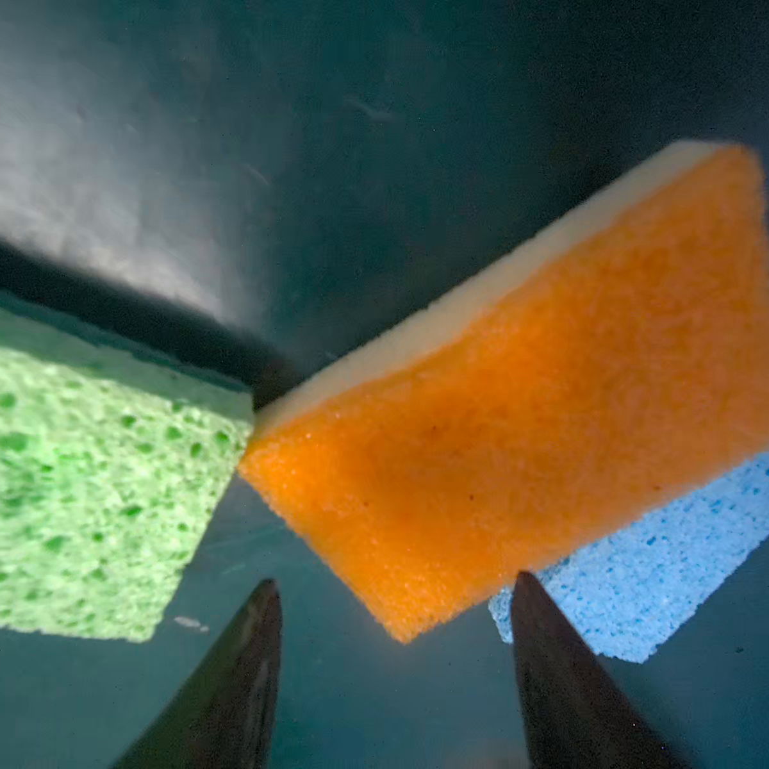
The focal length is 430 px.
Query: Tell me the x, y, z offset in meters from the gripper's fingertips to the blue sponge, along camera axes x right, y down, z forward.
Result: (0.110, 0.008, 0.056)
